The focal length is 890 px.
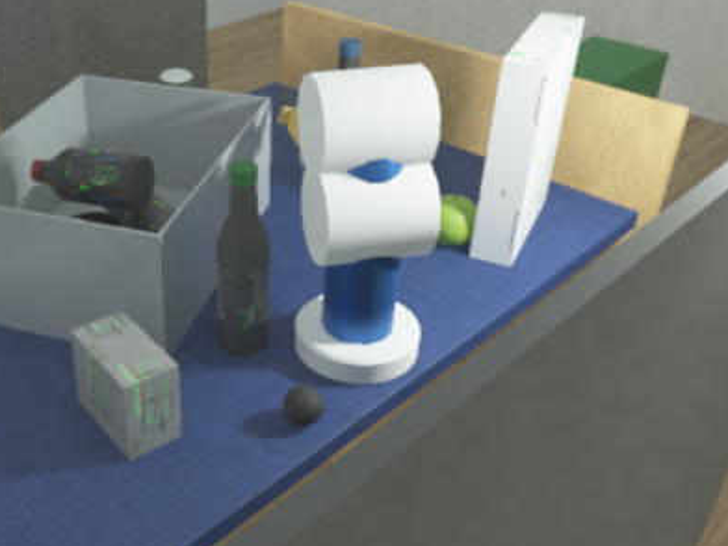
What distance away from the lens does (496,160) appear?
3.821 feet

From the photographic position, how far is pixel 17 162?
3.737ft

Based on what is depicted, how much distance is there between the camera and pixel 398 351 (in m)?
1.002

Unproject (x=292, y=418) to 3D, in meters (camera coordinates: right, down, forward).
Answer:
(-0.074, 0.150, 0.918)

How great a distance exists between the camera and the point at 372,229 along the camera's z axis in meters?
0.910

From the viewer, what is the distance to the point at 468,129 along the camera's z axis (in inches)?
61.18

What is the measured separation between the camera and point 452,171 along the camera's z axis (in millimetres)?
1464

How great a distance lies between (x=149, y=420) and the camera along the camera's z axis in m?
0.862

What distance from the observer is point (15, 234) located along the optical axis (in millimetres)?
952

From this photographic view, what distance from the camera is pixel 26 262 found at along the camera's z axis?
0.970m
